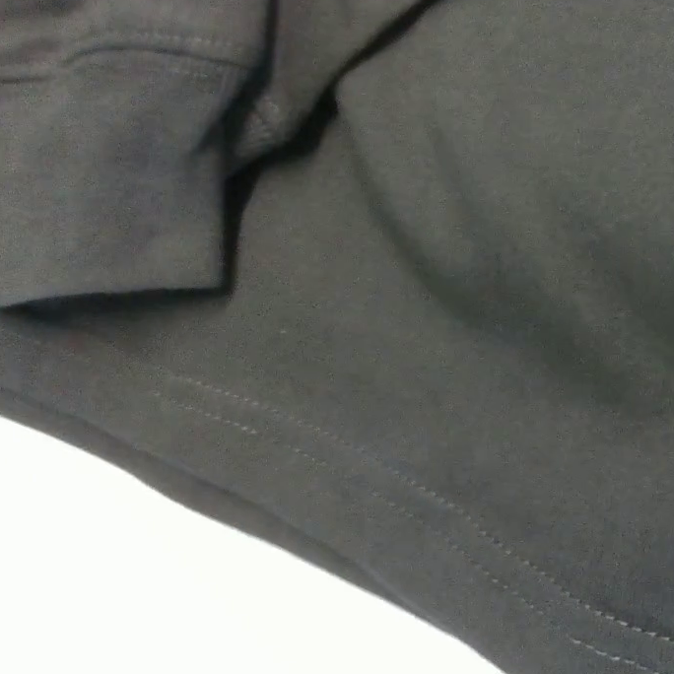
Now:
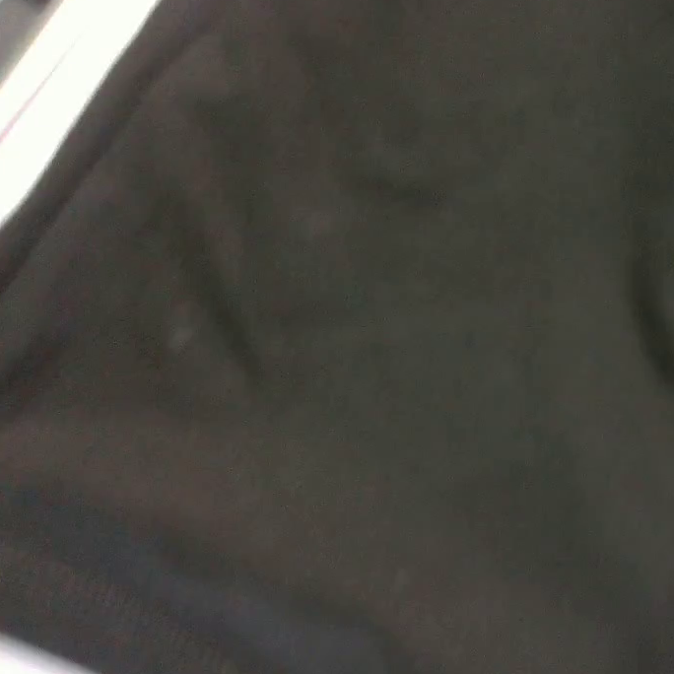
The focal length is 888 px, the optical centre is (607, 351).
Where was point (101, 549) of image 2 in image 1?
out of view
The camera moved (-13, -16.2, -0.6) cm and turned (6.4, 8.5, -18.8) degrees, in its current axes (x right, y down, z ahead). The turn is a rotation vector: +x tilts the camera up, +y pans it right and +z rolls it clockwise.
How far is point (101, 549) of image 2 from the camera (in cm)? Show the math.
Same point in image 1: out of view, so can't triangulate
Estimated depth: about 22.7 cm
